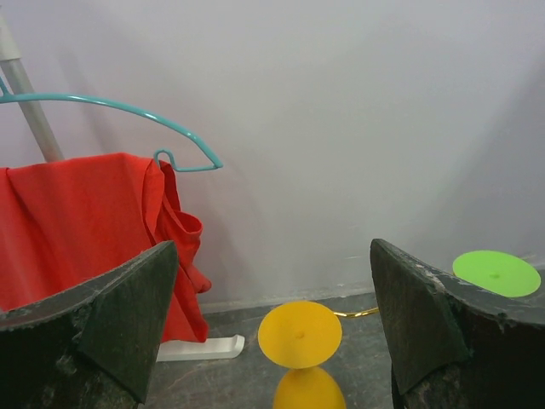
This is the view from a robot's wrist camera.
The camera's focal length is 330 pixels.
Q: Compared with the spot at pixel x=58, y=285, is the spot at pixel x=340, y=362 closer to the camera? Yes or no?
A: no
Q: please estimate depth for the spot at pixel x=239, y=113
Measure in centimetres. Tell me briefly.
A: Approximately 49.7 cm.
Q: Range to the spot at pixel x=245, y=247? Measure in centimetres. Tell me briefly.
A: 61.3 cm from the camera.
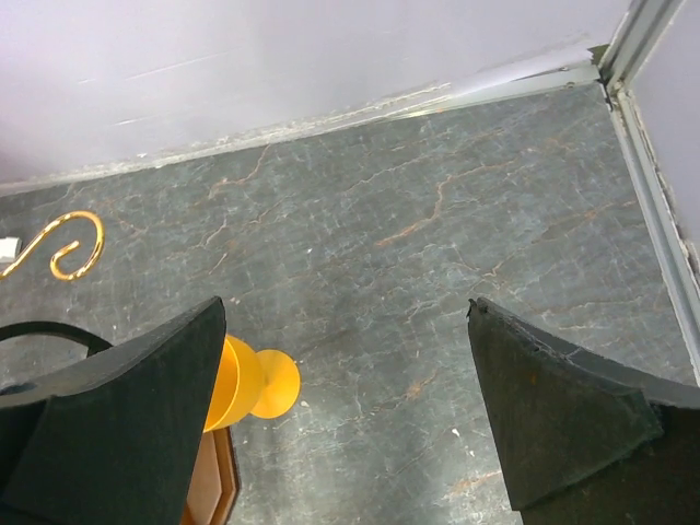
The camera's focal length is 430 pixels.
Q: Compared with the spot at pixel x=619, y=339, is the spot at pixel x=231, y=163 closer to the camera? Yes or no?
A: no
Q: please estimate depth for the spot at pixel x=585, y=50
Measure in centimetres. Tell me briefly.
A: Approximately 52.0 cm.
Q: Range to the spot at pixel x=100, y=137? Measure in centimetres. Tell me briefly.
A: 53.6 cm from the camera.
